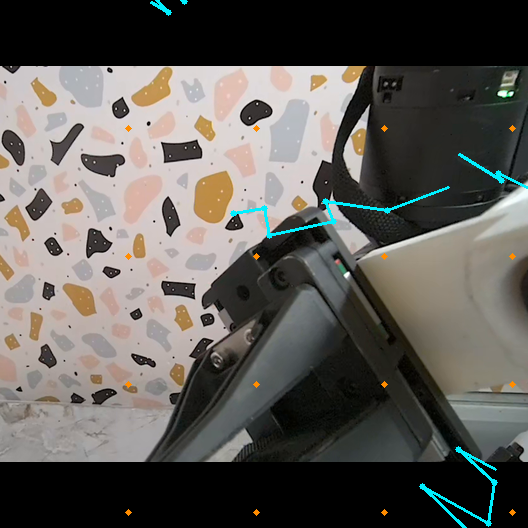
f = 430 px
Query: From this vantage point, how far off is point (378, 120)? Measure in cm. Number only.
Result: 20.2
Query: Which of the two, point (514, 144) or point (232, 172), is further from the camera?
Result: point (232, 172)
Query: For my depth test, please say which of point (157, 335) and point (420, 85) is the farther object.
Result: point (157, 335)
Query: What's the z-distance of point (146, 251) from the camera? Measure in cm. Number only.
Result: 62.5
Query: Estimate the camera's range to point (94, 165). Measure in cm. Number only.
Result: 58.2
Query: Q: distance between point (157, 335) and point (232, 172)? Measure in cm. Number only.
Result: 25.9
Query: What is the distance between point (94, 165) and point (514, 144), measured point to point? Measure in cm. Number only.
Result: 51.1
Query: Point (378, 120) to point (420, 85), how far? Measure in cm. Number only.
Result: 1.9
